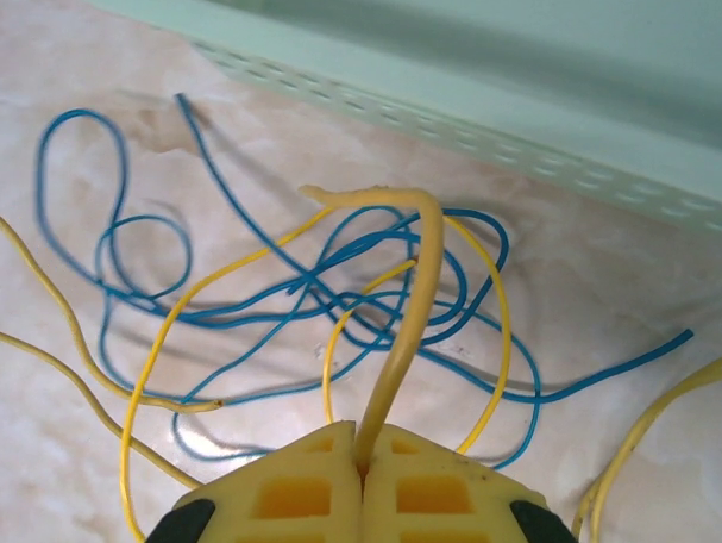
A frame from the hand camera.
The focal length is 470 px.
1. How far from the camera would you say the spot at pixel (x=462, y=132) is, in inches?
about 6.3 inches
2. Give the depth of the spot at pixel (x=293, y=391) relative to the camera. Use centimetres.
about 20.1 centimetres
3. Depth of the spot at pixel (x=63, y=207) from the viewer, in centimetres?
about 23.1 centimetres
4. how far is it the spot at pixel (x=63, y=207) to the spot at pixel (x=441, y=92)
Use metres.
about 0.205 metres
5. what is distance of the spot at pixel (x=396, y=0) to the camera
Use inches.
about 7.9 inches
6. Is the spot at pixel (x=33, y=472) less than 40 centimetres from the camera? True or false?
true
